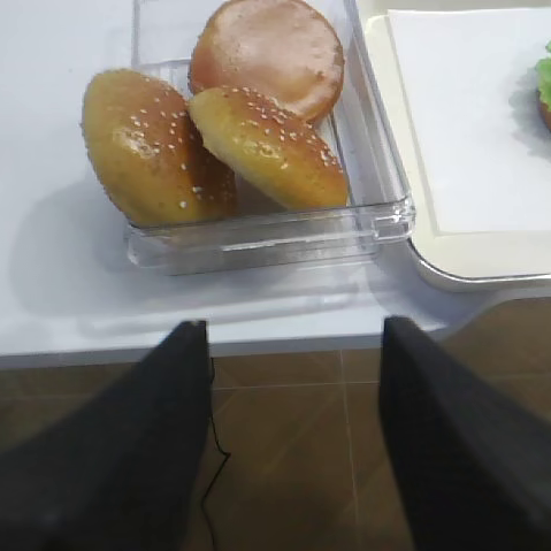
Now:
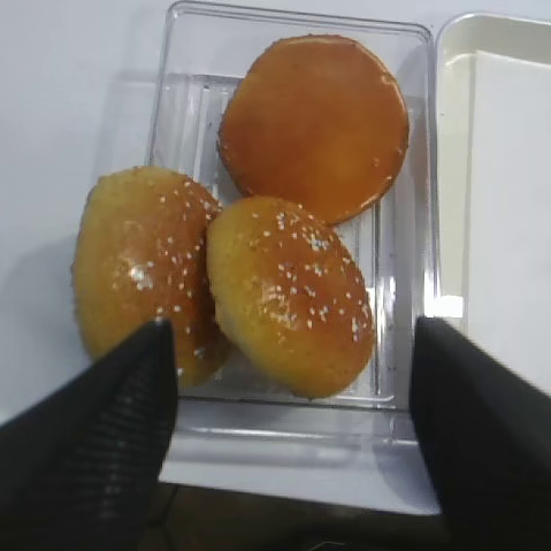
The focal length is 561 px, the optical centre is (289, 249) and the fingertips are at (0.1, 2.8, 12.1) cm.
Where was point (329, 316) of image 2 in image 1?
[299, 140]
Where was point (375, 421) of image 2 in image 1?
[367, 269]
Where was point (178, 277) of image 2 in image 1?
[169, 126]
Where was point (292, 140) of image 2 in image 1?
[247, 69]
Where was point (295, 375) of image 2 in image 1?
[278, 178]
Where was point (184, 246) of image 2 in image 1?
[170, 110]
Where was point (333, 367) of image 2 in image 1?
[310, 178]
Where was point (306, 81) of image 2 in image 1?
[251, 27]
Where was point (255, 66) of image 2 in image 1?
[208, 23]
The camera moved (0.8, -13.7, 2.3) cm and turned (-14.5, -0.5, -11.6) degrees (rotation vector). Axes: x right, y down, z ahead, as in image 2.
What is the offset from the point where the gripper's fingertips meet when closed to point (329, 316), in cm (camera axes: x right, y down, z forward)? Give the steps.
In image 1: (299, 140)
Lens distortion: small
With the camera's turn undone = (299, 140) rotated by (14.5, 0.5, 11.6) degrees = (344, -12)
Shift in y = -12 - 316 = -328 px
Pixels from centre = -12 - 249 = -261 px
Depth = (focal length * move down - pixels from centre * move ahead) / shift = (561 * (-13.7) - (-261) * 2.3) / (-328) = (-7685.7 - (-600.3)) / (-328) = -7085.4 / (-328) = 21.6 cm
Right of the camera = (x - centre x) * depth / focal length = (329 - 289) * 21.6 / 561 = 1.5 cm
Down from the camera = (y - centre y) * depth / focal length = (316 - 249) * 21.6 / 561 = 2.6 cm
Offset = (right, down, depth) - fingertips = (1.5, 2.6, 21.6) - (0.1, 2.8, 12.1) = (1.4, -0.2, 9.5) cm
Is that point where the fingertips would close? no
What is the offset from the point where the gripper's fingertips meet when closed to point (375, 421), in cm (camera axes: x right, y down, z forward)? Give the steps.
In image 1: (367, 269)
Lens distortion: small
With the camera's turn undone = (367, 269) rotated by (14.5, 0.5, 11.6) degrees = (382, 142)
Shift in y = 142 - 421 = -279 px
Pixels from centre = 142 - 249 = -107 px
Depth = (focal length * move down - pixels from centre * move ahead) / shift = (561 * (-13.7) - (-107) * 2.3) / (-279) = (-7685.7 - (-246.1)) / (-279) = -7439.6 / (-279) = 26.7 cm
Right of the camera = (x - centre x) * depth / focal length = (375 - 289) * 26.7 / 561 = 4.1 cm
Down from the camera = (y - centre y) * depth / focal length = (421 - 249) * 26.7 / 561 = 8.2 cm
Offset = (right, down, depth) - fingertips = (4.1, 8.2, 26.7) - (0.1, 2.8, 12.1) = (4.0, 5.4, 14.6) cm
Is that point where the fingertips would close? no
